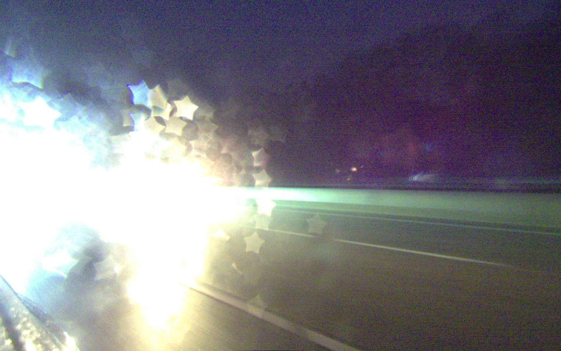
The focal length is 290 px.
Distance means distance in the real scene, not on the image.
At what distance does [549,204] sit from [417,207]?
346 centimetres

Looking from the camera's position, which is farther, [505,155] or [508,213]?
[505,155]

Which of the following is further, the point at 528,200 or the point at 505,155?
the point at 505,155

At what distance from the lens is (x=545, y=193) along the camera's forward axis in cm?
827

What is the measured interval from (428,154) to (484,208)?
31606 millimetres

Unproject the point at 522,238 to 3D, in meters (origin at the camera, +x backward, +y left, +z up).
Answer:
(-6.53, -5.53, -1.39)

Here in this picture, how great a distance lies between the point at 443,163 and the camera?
3453cm

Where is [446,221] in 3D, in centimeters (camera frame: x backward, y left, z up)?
(-972, -569, -154)

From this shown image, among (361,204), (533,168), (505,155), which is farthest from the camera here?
(505,155)

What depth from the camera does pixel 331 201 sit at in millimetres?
12877

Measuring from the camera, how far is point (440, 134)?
3737cm

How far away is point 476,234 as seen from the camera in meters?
7.15

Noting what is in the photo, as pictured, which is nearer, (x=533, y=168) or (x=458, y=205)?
(x=458, y=205)

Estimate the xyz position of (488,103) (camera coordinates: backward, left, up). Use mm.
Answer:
(-44657, -32563, 10519)

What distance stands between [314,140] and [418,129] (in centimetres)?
2053

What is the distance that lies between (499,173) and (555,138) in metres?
8.97

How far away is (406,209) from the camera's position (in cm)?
1066

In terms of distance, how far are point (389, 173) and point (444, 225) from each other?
103ft

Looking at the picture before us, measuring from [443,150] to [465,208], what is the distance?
110 feet

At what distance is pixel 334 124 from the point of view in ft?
210

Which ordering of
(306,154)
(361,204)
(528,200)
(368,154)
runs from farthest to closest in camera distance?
(306,154), (368,154), (361,204), (528,200)

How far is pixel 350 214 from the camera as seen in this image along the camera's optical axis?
11963mm

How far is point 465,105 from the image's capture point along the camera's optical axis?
47.0m
